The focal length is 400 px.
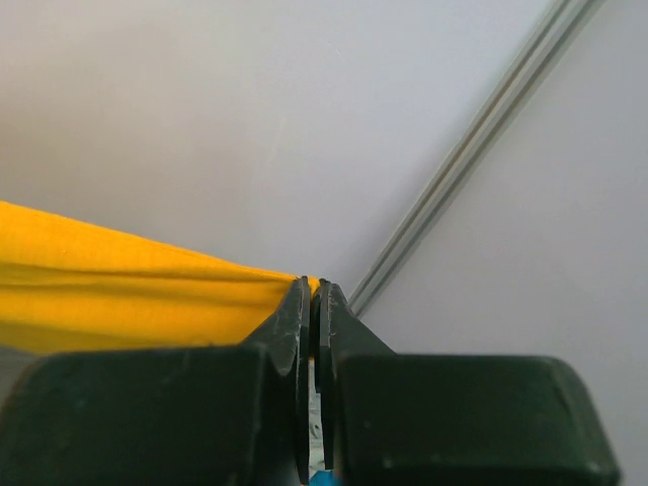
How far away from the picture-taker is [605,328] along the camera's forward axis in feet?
1.180

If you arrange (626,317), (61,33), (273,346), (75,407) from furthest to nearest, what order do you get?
(61,33) → (626,317) → (273,346) → (75,407)

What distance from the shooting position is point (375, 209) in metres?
0.603

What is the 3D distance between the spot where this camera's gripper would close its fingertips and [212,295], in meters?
0.043

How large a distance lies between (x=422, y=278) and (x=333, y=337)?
21.20 inches

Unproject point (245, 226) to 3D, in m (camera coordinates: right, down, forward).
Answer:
(-0.117, -0.024, 0.582)

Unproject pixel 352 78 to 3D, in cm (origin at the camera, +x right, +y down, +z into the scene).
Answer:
(3.1, -18.8, 45.3)

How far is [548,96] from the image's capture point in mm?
445

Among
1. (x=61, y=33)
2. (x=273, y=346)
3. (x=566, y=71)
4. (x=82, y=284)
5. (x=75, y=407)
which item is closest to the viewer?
(x=75, y=407)

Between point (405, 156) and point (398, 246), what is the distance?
0.520 ft

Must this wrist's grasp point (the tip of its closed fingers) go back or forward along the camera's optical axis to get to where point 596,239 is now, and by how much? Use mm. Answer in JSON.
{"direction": "forward", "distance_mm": 228}

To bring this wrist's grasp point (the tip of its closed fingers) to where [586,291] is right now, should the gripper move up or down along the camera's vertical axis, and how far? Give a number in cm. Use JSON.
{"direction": "down", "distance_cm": 2.9}

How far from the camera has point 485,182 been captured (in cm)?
51.6

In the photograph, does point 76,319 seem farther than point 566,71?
No

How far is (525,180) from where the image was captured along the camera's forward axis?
1.508 ft

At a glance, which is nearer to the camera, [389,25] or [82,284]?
[82,284]

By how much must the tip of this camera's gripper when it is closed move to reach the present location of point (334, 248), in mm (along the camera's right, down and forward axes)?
(18, -8, 501)

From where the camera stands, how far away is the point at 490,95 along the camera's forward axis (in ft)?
1.608

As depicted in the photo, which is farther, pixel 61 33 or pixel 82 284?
pixel 61 33

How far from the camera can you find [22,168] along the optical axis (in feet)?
1.499

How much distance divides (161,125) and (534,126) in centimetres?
43.0

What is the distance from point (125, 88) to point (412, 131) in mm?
341

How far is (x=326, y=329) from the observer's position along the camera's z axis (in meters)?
0.095

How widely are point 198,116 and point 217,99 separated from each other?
1.20 inches

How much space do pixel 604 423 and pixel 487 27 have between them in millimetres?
416

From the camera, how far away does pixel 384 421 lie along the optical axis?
31 millimetres

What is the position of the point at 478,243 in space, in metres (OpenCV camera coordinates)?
(0.198, 0.001, 0.513)
